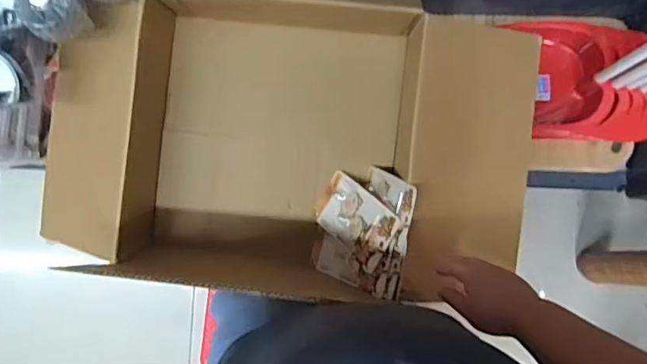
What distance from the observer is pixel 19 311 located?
58.92 inches

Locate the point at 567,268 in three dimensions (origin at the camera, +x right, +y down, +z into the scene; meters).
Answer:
(0.640, 0.224, 1.430)

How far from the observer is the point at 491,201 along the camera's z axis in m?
0.851

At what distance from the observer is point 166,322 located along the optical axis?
178.2cm

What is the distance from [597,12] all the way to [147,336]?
1623mm

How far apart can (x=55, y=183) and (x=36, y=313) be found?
2.752 feet

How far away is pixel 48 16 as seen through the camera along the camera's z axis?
0.703 metres

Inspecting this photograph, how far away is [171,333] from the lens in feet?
5.859

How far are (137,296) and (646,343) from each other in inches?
58.39

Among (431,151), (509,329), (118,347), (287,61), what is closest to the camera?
(509,329)

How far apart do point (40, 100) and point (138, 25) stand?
17.16 inches

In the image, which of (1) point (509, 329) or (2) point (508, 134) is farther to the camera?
(2) point (508, 134)

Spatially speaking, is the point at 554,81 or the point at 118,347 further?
the point at 118,347

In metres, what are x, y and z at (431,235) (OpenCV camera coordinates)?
(0.167, 0.081, 0.821)

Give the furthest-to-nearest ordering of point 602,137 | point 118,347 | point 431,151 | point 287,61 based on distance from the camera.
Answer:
point 118,347
point 602,137
point 287,61
point 431,151

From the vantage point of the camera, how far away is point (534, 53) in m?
0.815

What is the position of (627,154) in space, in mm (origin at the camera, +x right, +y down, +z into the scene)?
(671, -66, 1194)

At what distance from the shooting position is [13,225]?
4.826ft

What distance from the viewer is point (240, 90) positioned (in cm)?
95.6

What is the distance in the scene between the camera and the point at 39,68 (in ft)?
3.516

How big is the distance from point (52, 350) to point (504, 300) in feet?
4.830

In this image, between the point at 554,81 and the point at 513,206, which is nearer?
the point at 513,206

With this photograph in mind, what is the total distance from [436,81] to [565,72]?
0.532 meters
